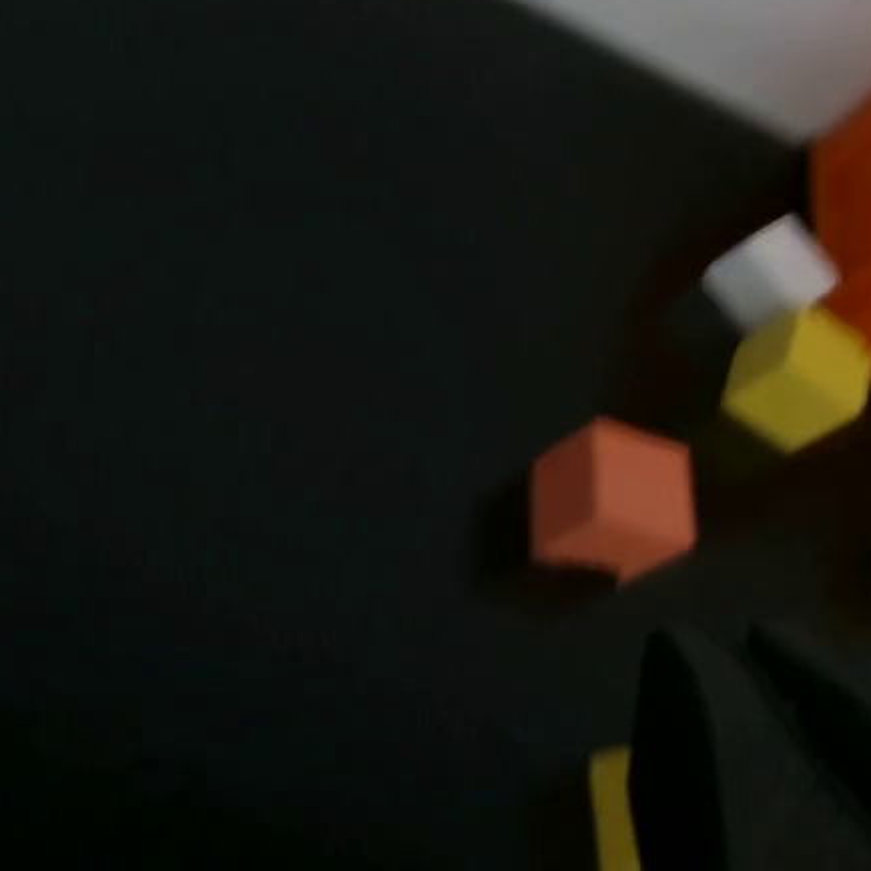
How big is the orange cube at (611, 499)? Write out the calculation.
Real size: about 5.0 cm
Edge pixels: (532, 499), (691, 499)
Size in the image = 691 - 532 = 159 px
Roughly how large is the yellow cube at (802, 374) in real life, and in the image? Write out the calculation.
Real size: about 5.2 cm
Edge pixels: (762, 436), (838, 321)
Size in the image = sqrt((838 - 762)^2 + (436 - 321)^2) = 138 px
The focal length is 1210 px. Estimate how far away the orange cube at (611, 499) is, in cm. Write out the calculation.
Depth = focal length * real size / size in the image = 1210 * 5.0 / 159 = 38.1 cm
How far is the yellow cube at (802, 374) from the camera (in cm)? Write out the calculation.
Depth = focal length * real size / size in the image = 1210 * 5.2 / 138 = 45.6 cm
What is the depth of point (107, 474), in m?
0.36
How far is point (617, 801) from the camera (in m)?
0.36
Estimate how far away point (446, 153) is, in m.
0.49
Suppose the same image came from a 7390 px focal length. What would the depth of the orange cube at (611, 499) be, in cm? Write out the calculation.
Depth = focal length * real size / size in the image = 7390 * 5.0 / 159 = 232.4 cm
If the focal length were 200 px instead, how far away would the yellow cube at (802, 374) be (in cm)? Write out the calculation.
Depth = focal length * real size / size in the image = 200 * 5.2 / 138 = 7.5 cm
